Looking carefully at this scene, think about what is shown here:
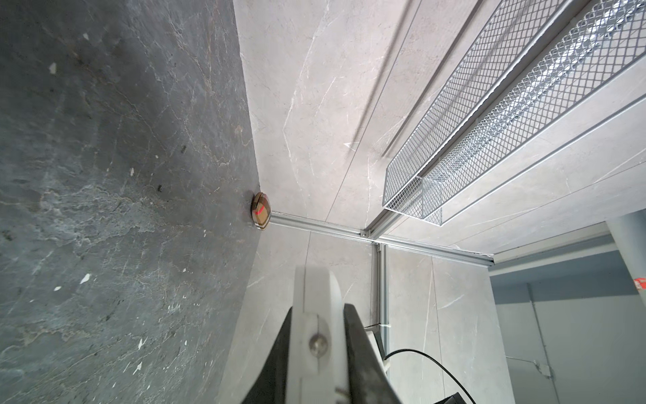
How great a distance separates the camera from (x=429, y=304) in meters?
0.845

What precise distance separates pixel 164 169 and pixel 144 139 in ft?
0.117

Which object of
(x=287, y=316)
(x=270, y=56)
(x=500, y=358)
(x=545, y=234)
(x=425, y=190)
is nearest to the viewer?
(x=287, y=316)

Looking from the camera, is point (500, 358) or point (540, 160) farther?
point (500, 358)

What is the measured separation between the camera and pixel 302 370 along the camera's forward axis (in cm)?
6.0

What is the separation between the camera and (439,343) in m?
0.792

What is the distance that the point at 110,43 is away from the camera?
0.131 meters

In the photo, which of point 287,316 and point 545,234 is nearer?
point 287,316

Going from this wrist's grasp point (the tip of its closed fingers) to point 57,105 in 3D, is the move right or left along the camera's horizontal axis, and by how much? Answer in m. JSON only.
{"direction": "left", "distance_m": 0.130}

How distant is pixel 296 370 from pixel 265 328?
0.781m

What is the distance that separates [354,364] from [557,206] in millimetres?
782

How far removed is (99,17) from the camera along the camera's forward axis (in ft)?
0.401

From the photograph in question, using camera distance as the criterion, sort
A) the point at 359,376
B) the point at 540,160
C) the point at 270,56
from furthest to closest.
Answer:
the point at 270,56, the point at 540,160, the point at 359,376

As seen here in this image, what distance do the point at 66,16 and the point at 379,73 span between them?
0.340 meters

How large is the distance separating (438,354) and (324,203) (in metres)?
0.626

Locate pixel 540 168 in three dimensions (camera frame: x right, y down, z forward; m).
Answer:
(0.456, -0.045, 0.472)

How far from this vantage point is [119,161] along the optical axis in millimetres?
153

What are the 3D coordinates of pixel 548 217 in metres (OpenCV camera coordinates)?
(0.630, 0.068, 0.628)

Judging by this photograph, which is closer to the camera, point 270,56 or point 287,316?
point 287,316

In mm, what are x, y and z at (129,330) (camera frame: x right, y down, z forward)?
(-168, 112, 196)

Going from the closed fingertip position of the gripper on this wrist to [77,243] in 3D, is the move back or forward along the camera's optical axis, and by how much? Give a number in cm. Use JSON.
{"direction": "forward", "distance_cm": 4.0}

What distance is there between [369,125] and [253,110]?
0.231 m

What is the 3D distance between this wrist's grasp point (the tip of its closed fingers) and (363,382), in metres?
0.035

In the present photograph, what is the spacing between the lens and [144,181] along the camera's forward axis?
0.179 m

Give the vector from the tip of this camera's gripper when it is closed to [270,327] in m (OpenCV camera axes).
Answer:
(-0.170, 0.359, 0.638)

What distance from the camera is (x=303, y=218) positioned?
87.9 cm

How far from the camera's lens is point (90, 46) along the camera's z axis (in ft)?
0.396
